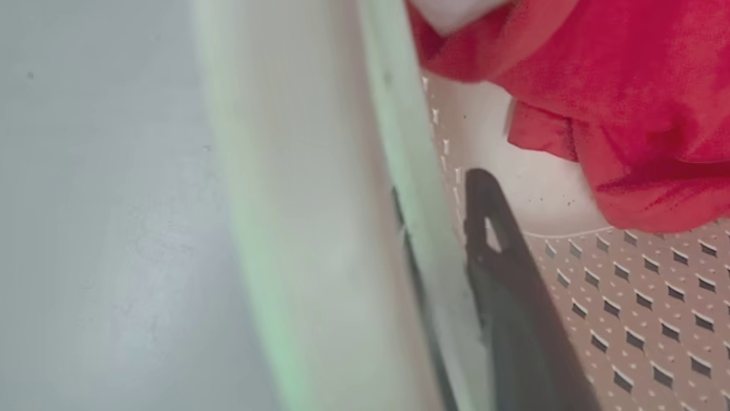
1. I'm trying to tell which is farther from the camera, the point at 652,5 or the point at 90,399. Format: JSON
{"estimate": "point at 90,399"}
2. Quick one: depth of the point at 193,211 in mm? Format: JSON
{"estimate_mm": 374}
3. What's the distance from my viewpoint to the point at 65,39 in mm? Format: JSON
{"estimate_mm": 376}
